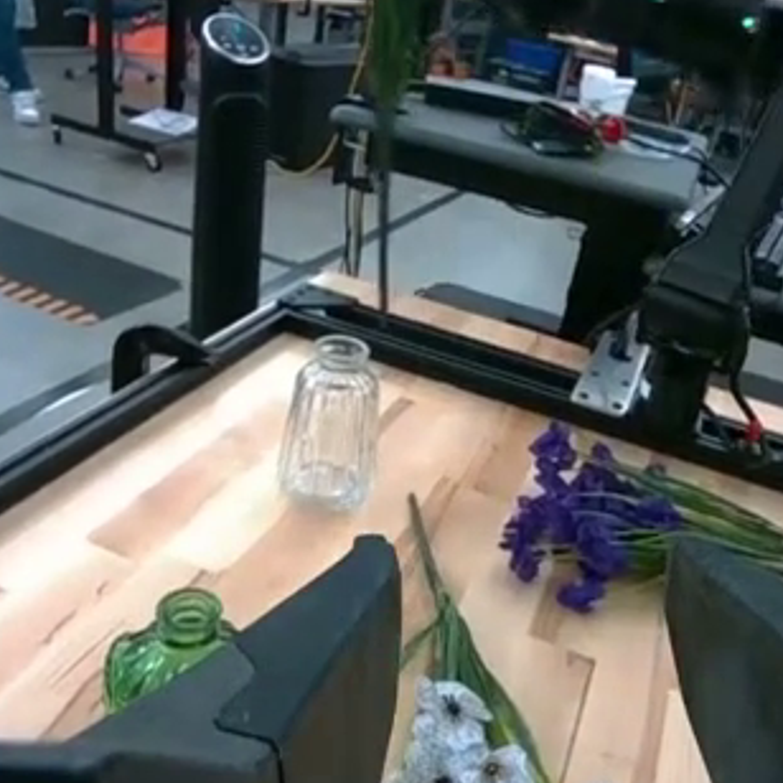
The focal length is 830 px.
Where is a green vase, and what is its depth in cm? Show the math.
Location: (163, 649)
Opposite edges: (105, 679), (220, 603)
Size in the image = sqrt((220 - 105)^2 + (679 - 603)^2) = 138 px
True size: about 5.9 cm
Depth = focal length * true size / size in the image = 830 * 5.9 / 138 = 35.5 cm
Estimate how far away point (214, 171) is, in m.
1.53
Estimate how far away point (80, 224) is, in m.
3.31
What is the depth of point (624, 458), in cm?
69.9
